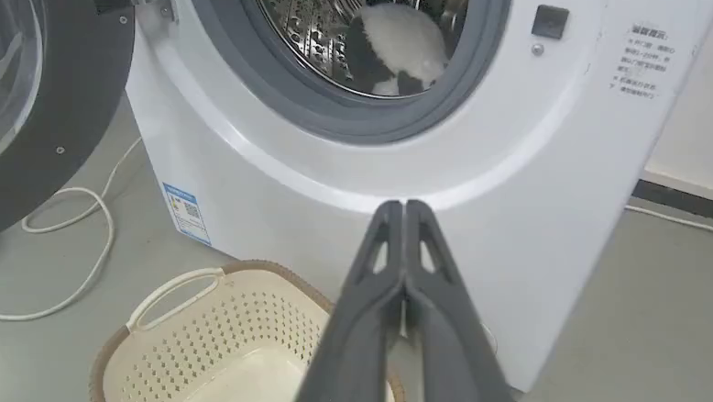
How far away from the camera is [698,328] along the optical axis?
656 millimetres

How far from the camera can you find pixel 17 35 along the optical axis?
1.329ft

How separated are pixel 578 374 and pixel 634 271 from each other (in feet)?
0.82

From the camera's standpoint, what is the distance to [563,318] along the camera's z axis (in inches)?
17.86

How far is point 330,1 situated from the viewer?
0.65 m

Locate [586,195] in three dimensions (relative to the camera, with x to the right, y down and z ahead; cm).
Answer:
(19.1, -0.5, 35.8)

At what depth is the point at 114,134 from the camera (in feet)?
3.57

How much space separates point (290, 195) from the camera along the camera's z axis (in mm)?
567

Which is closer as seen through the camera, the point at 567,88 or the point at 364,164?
the point at 567,88

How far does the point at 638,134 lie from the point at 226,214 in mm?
540

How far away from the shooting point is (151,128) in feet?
2.09

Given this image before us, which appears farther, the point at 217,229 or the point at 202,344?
the point at 217,229

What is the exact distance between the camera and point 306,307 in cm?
56.1

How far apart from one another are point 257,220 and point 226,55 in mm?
232

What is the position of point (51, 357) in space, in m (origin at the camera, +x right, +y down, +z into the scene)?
(-0.426, 0.219, 0.654)

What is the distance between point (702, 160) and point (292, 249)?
762 mm

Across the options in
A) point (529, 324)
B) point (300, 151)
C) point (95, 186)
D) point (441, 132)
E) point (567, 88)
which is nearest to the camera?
point (567, 88)

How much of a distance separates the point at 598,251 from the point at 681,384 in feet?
1.26

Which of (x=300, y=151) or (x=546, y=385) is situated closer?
(x=300, y=151)

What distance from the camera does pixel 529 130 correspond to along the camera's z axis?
369 mm

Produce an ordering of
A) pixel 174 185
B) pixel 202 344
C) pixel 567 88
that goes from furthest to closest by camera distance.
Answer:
pixel 174 185, pixel 202 344, pixel 567 88

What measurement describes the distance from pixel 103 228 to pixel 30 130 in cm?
43.7

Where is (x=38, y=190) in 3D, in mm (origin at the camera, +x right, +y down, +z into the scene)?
(-332, -11, 487)
